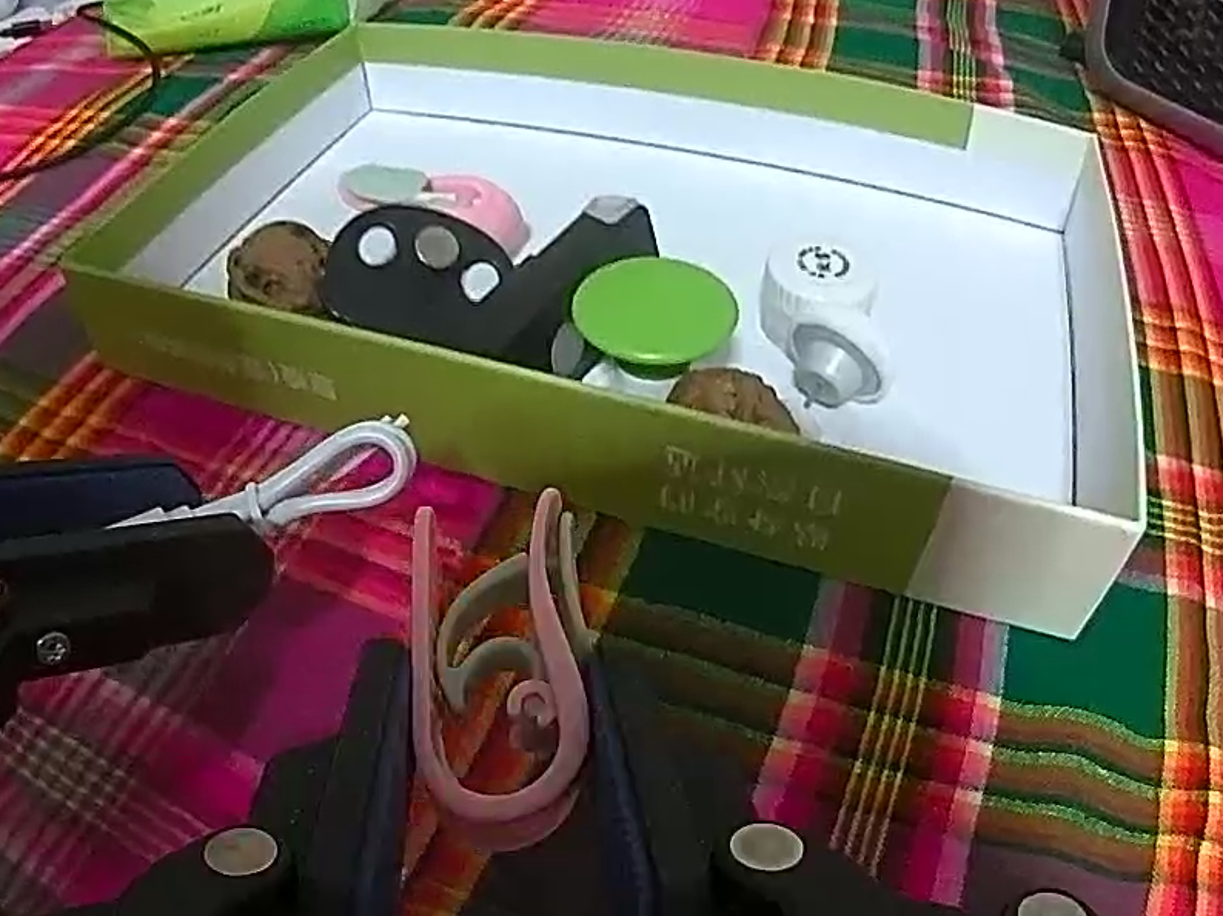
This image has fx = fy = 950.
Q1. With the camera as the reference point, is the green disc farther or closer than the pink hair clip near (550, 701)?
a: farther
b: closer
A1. a

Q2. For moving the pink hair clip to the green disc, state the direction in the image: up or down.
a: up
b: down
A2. a

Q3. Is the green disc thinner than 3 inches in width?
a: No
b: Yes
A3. b

